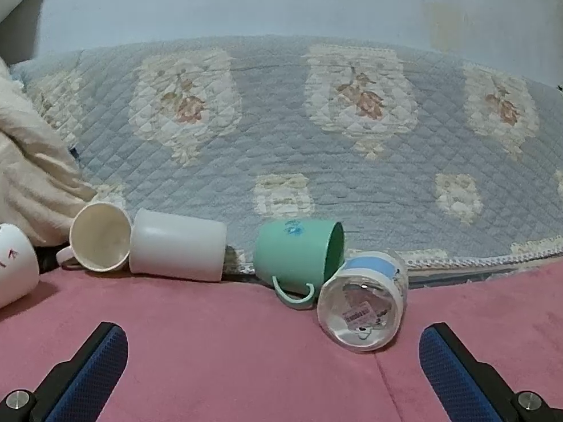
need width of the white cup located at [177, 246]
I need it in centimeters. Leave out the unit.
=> 7.1
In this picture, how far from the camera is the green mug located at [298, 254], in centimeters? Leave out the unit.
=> 37.4
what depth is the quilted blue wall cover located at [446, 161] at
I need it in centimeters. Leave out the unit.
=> 52.9
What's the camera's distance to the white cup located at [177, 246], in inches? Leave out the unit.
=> 15.2
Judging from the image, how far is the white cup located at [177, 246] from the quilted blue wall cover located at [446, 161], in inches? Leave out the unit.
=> 17.4
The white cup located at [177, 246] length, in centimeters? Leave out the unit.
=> 10.8
